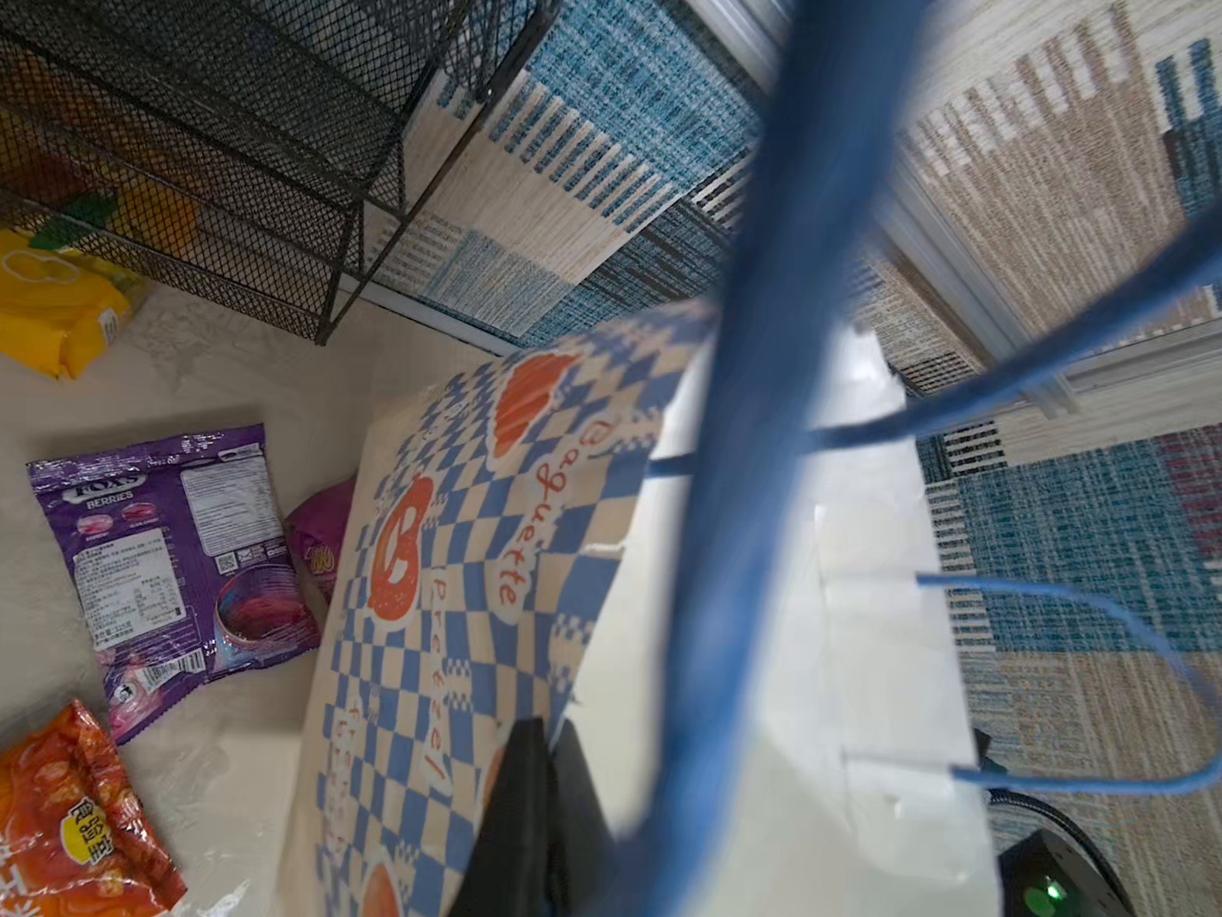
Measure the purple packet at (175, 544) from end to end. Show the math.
Actual span ≈ 16.0 cm
Opposite edges: (142, 443), (219, 677)
Span in pixels = √((219 - 142)² + (677 - 443)²) = 246 px
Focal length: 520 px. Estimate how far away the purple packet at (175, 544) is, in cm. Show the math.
Distance from the camera = focal length · actual span / span in pixels = 520 · 16.0 / 246 = 33.8 cm
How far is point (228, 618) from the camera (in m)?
0.361
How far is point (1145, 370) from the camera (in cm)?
59.7
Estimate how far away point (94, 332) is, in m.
0.339
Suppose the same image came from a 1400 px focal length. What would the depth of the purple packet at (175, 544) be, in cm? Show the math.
Distance from the camera = focal length · actual span / span in pixels = 1400 · 16.0 / 246 = 91.1 cm
